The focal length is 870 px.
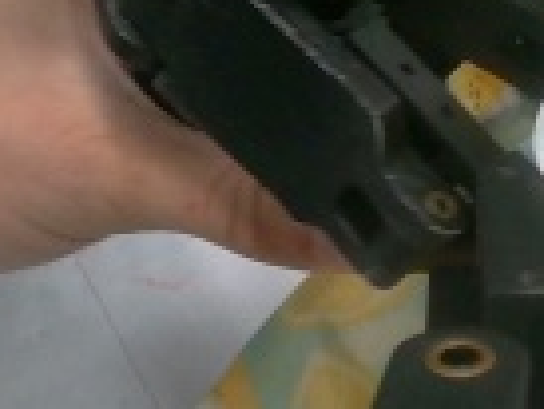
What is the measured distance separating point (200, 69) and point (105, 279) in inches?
7.61

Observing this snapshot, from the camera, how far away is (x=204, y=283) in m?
0.31

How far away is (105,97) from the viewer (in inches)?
6.48

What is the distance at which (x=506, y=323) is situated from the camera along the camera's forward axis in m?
0.08

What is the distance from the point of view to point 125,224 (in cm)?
17.8

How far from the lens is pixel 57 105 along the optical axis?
167mm

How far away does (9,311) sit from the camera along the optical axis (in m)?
0.32

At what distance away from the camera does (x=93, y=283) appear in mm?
323

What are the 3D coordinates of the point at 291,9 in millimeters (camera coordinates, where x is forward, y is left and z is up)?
(138, -4, 31)

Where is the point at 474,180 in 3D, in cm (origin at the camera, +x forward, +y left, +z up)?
(13.9, -3.3, 0.4)

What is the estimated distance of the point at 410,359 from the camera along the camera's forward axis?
7.1 cm

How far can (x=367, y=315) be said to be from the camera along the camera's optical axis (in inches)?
9.18

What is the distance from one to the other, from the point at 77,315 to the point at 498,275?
9.96 inches

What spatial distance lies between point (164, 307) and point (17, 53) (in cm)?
15.5

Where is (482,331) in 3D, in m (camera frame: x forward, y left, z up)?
(0.073, -0.018, -0.011)

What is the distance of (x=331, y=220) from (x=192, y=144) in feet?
0.12

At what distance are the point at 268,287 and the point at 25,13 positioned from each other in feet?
0.52
